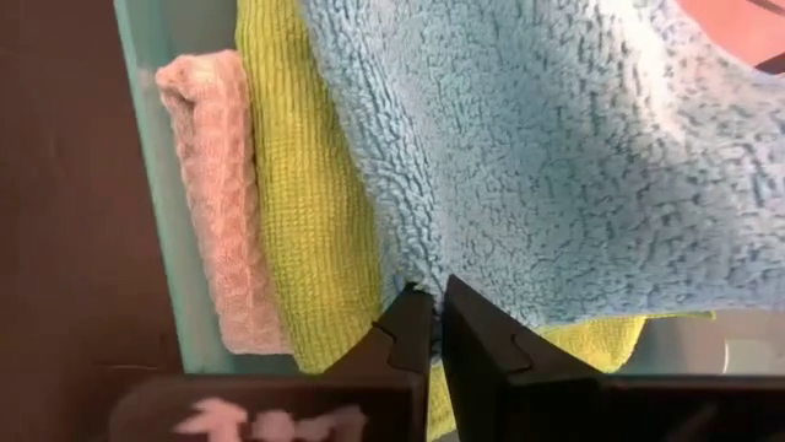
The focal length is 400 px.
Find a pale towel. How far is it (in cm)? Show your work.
Location: (216, 184)
Opposite edges: (197, 55), (246, 352)
Size in pixels = √((246 - 197)² + (352 - 55)²) = 301 px
Actual size ≈ 8.1 cm
Depth = focal length · actual size / size in pixels = 400 · 8.1 / 301 = 10.8 cm
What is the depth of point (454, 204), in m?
0.12
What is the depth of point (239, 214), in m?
0.11
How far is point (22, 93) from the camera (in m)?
0.12
